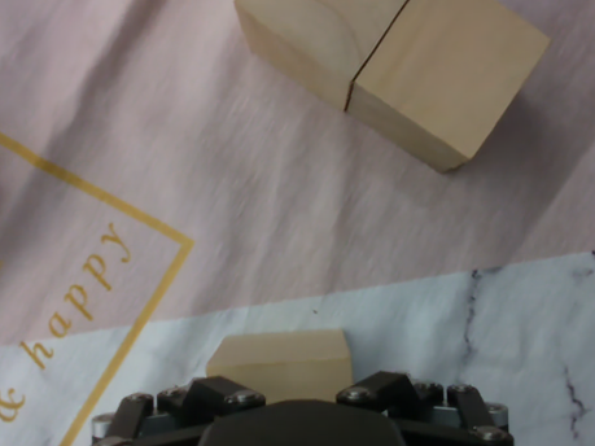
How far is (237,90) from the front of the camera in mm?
301

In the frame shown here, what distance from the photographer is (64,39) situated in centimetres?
30.0

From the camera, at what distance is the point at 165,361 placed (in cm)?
30.1

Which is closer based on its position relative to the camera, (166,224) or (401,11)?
(401,11)

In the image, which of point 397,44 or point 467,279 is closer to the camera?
point 397,44

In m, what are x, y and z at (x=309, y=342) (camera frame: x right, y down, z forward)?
(0.005, 0.055, 0.270)

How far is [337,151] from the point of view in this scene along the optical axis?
30.0cm

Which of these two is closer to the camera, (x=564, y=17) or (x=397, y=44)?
(x=397, y=44)

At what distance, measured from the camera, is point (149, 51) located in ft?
0.989

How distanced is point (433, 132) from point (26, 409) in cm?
24.1

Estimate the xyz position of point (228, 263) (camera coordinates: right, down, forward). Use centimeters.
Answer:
(-3.5, 2.1, 30.0)

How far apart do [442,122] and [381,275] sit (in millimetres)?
91

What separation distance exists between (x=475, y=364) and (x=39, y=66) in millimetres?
268

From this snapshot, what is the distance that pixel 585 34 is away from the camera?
0.977 ft

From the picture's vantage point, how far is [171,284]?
301 mm

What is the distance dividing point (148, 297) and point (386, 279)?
0.122 meters

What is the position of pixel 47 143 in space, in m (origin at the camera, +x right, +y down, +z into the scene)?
(-0.127, -0.040, 0.301)

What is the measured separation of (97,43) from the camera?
300mm

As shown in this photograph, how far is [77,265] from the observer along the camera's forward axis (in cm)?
30.2

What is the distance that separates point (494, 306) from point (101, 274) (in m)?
0.201

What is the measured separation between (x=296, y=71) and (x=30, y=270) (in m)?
0.167
